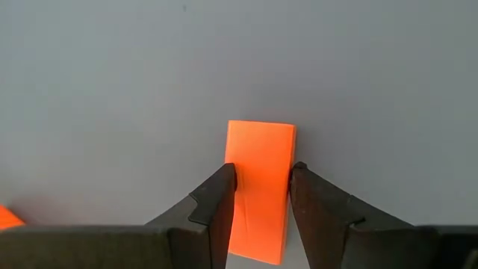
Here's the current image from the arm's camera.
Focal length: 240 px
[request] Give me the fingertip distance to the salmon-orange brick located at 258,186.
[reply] ~6 mm
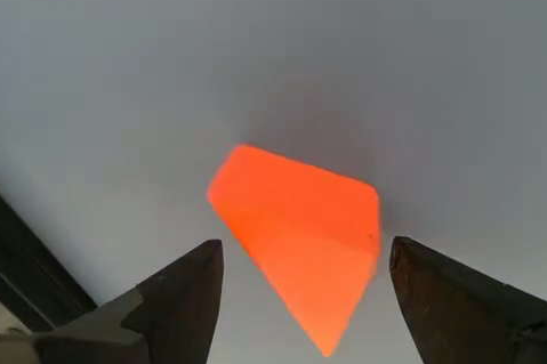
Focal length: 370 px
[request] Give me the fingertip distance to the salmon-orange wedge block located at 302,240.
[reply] ~22 mm
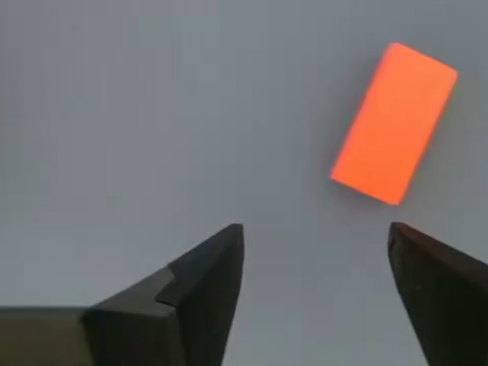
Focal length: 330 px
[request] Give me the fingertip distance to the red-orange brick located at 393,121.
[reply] ~66 mm
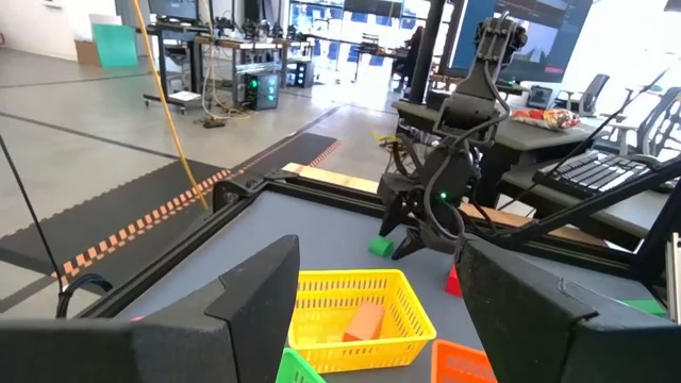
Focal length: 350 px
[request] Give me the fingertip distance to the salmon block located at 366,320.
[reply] ~311 mm
